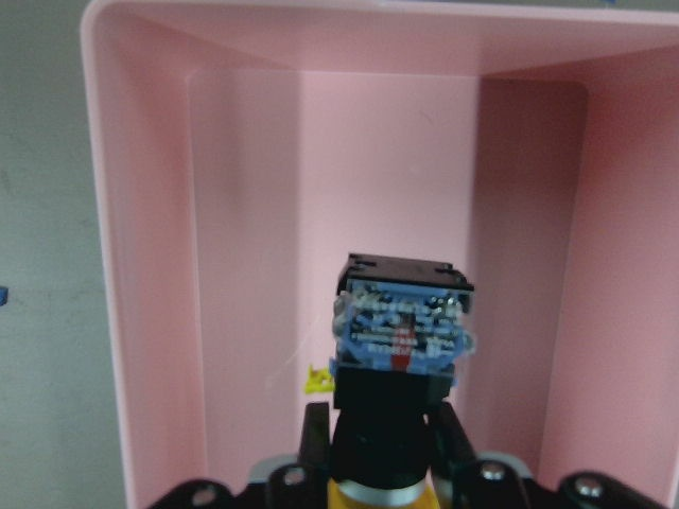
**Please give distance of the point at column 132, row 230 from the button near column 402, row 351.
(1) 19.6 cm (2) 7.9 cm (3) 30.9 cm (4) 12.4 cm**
(4)

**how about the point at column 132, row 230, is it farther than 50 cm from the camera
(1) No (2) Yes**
(1)

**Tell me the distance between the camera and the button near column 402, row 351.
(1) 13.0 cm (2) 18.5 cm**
(1)

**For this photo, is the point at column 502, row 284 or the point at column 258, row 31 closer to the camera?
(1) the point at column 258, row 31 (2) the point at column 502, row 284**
(1)

